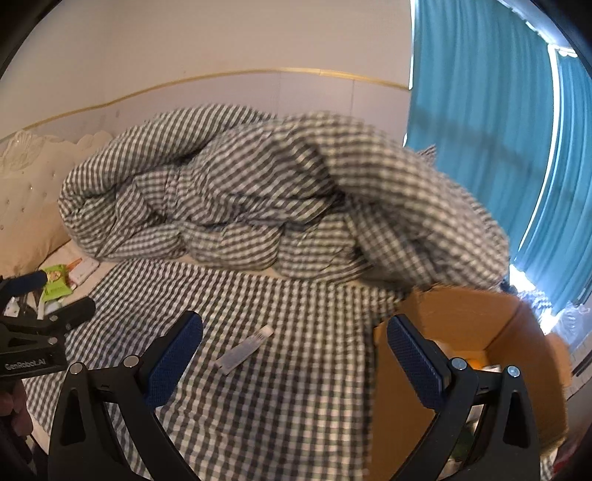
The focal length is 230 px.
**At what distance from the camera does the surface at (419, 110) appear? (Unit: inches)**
40.5 inches

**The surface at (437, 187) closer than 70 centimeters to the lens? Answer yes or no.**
yes

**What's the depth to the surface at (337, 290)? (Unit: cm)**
47.3 centimeters

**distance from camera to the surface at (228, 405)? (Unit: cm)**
26.6 centimeters

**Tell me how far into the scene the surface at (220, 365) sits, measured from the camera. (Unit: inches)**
12.7 inches

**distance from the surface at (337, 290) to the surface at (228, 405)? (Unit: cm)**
31.2 centimeters

